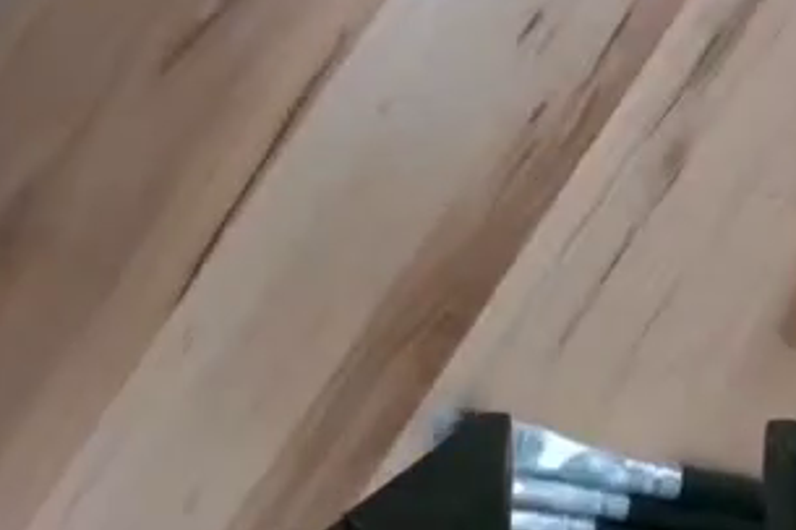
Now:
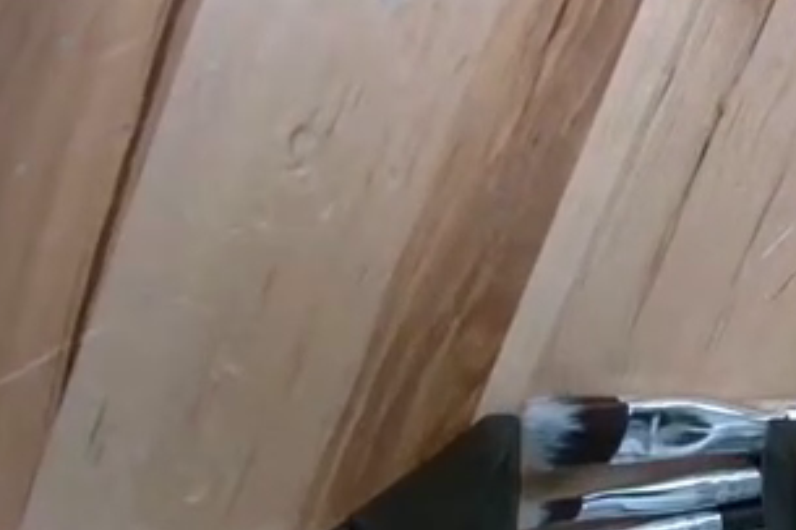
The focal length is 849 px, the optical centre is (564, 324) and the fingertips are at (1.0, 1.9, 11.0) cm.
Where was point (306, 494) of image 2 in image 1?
[303, 414]
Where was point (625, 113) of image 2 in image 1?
[562, 223]
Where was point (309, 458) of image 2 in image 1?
[311, 390]
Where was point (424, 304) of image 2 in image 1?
[406, 311]
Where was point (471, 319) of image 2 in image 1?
[434, 332]
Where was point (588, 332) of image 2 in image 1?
[517, 364]
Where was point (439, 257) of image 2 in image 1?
[423, 281]
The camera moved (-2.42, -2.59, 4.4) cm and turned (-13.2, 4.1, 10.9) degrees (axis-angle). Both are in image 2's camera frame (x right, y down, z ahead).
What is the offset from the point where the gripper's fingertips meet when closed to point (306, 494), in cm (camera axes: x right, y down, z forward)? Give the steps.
In image 1: (303, 414)
Lens distortion: small
Corrected for the turn = (303, 414) rotated by (13.2, -4.1, -10.9) degrees = (240, 273)
Shift in y = 273 - 494 = -221 px
Pixels from centre = 273 - 324 = -51 px
Depth = (focal length * move down - pixels from centre * move ahead) / shift = (849 * (-2.59) - (-51) * 4.4) / (-221) = (-2198.91 - (-224.4)) / (-221) = -1974.51 / (-221) = 8.9 cm
Right of the camera = (x - centre x) * depth / focal length = (306 - 564) * 8.9 / 849 = -2.7 cm
Down from the camera = (y - centre y) * depth / focal length = (494 - 324) * 8.9 / 849 = 1.8 cm
Offset = (right, down, depth) - fingertips = (-2.7, 1.8, 8.9) - (1.0, 1.9, 11.0) = (-3.7, -0.1, -2.1) cm
Between the fingers? maybe
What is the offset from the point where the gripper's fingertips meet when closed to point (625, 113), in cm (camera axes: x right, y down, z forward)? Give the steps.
In image 1: (562, 223)
Lens distortion: small
Corrected for the turn = (562, 223) rotated by (13.2, -4.1, -10.9) degrees = (460, 24)
Shift in x = 460 - 625 = -165 px
Pixels from centre = 460 - 564 = -104 px
Depth = (focal length * move right - pixels from centre * move ahead) / shift = (849 * (-2.42) - (-104) * 4.4) / (-165) = (-2054.58 - (-457.6)) / (-165) = -1596.98 / (-165) = 9.7 cm
Right of the camera = (x - centre x) * depth / focal length = (625 - 564) * 9.7 / 849 = 0.7 cm
Down from the camera = (y - centre y) * depth / focal length = (113 - 324) * 9.7 / 849 = -2.4 cm
Offset = (right, down, depth) - fingertips = (0.7, -2.4, 9.7) - (1.0, 1.9, 11.0) = (-0.3, -4.3, -1.3) cm
Between the fingers? no
